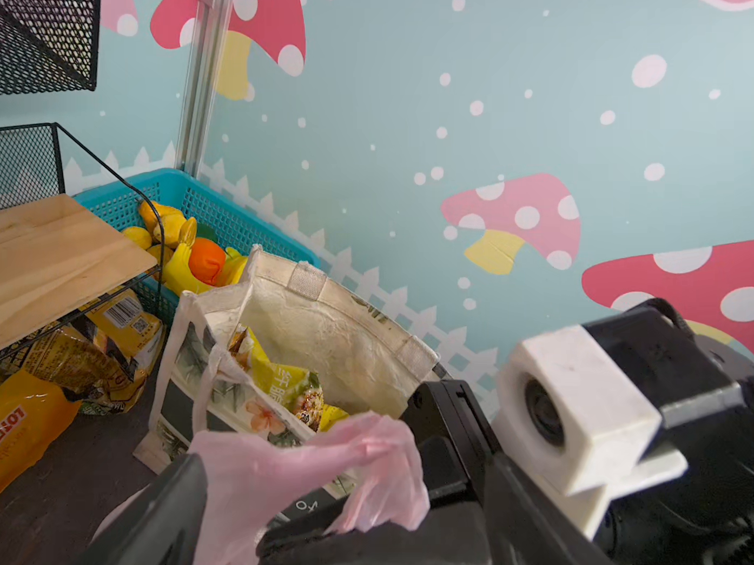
How far should the hand move laterally to line up with the canvas tote at pixel (322, 321)? Reply in plain English.
0.020m to the left to line up with the canvas tote at pixel (322, 321).
In the direction the gripper is pointing, how far off is the canvas tote at pixel (322, 321)? Answer in a sentence.
I'd say 0.308m.
